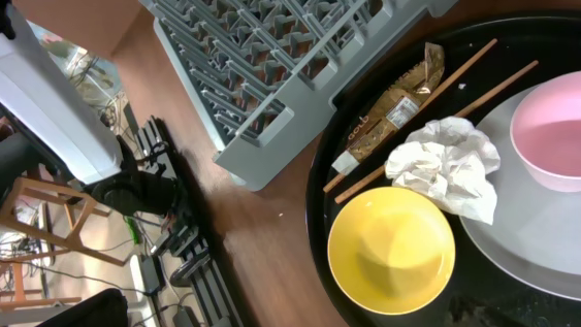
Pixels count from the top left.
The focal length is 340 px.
### Suppose the pink cup stays put and the white tissue is blown away from it. Would the white tissue drift to the right in the photo?
No.

### If you stuck a marker halfway between the white tissue and the pink cup, which side of the marker would the white tissue be on, left or right?
Left.

